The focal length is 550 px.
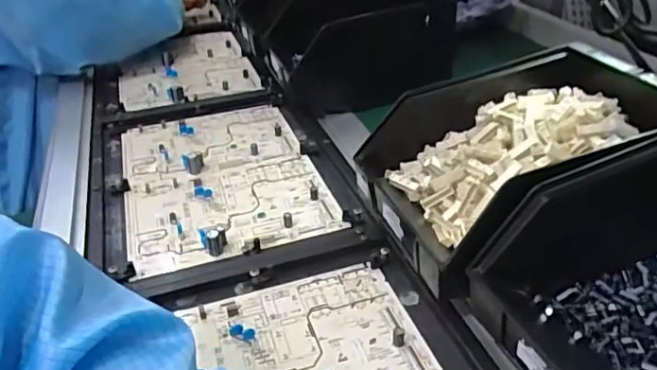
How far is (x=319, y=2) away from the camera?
2.341 feet

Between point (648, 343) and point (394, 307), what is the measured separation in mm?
171

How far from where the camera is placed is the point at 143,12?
86.3cm

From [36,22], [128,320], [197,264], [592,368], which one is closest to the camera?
[128,320]

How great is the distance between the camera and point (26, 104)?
0.802 meters

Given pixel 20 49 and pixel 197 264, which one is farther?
pixel 20 49

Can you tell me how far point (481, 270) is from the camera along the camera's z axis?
1.149 feet

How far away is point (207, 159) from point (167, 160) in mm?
46

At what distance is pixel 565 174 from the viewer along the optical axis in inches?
13.41

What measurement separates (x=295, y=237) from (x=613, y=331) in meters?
0.265

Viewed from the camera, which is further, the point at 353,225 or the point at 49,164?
the point at 49,164

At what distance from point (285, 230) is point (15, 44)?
0.527 m

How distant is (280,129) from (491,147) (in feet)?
0.974

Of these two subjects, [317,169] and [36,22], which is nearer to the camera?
[317,169]

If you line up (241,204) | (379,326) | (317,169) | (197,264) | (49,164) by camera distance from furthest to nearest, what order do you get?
(49,164)
(317,169)
(241,204)
(197,264)
(379,326)

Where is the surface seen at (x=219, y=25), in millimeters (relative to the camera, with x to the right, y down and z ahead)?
(-209, -306, 1046)

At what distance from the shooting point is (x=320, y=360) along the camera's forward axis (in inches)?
15.08

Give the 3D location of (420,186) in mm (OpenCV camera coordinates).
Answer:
(76, 2, 453)

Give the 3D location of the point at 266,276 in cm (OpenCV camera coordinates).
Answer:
(-5.1, 7.5, 44.8)

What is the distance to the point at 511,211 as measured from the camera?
0.338m

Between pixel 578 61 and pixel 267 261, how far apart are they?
32.7 centimetres

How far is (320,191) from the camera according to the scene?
55.6cm

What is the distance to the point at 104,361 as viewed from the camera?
0.245 meters
